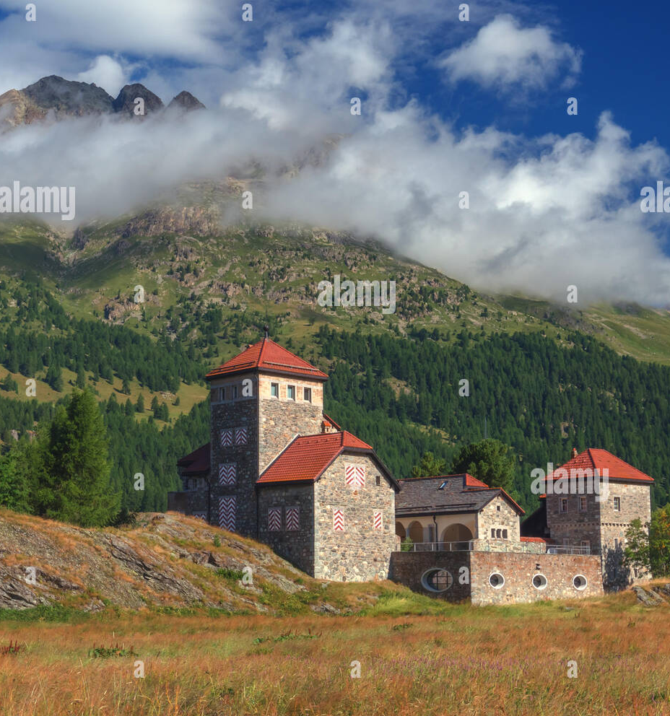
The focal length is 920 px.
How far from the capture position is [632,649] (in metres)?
24.4

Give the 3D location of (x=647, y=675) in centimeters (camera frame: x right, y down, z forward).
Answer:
(594, 604, 1758)

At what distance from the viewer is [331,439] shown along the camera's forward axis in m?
62.3

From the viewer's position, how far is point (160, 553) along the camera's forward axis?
49998 millimetres

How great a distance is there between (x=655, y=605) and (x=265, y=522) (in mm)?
26665

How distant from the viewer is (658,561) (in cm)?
7677

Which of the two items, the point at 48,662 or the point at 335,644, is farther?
the point at 335,644

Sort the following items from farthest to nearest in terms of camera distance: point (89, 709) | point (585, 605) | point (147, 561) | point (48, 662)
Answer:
point (585, 605), point (147, 561), point (48, 662), point (89, 709)

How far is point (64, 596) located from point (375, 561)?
25832 mm

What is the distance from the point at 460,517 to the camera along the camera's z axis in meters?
73.1

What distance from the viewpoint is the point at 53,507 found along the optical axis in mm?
74655

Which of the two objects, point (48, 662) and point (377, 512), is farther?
point (377, 512)

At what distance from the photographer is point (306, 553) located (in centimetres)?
5945

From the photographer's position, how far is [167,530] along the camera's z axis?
56.5m

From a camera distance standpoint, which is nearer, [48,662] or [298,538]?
[48,662]

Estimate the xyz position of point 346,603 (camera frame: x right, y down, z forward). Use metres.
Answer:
(0.70, 14.14, 53.41)

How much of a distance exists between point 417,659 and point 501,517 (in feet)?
176

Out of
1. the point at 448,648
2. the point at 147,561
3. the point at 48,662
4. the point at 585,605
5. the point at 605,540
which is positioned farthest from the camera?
the point at 605,540

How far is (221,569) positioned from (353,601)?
7991 mm

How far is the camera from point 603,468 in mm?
79440

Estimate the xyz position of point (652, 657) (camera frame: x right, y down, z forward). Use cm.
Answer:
(742, 702, 2159)

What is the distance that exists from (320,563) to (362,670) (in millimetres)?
40981

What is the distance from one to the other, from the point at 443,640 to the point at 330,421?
48.2m
